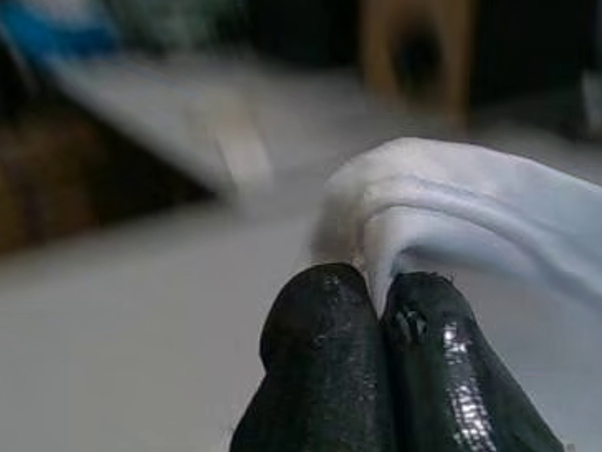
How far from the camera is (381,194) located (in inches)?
3.85

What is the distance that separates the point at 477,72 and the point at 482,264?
2.476 feet

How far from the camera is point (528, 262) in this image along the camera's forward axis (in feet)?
0.340

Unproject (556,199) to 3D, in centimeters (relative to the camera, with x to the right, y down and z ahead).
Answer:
(4.1, -0.4, 10.8)

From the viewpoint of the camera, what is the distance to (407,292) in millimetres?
81

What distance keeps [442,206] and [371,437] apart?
0.145ft

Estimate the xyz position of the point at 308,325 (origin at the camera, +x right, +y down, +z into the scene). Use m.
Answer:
(0.001, 0.011, 0.075)

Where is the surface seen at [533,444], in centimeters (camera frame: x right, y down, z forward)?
(2.2, 2.1, 6.2)

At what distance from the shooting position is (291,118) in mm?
865

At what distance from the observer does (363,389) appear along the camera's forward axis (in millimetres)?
67

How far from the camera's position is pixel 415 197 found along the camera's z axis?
9.7 cm

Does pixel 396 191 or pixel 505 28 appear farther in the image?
pixel 505 28

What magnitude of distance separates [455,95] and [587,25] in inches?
7.54

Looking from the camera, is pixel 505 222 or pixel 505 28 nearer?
pixel 505 222

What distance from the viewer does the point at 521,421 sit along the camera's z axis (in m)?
0.064

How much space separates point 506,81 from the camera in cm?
82.0

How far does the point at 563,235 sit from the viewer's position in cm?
10.6

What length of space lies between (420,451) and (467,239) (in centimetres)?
4.3

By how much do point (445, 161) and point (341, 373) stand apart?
4.8 centimetres

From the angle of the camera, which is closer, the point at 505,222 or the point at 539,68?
the point at 505,222

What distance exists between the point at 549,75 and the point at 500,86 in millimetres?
74
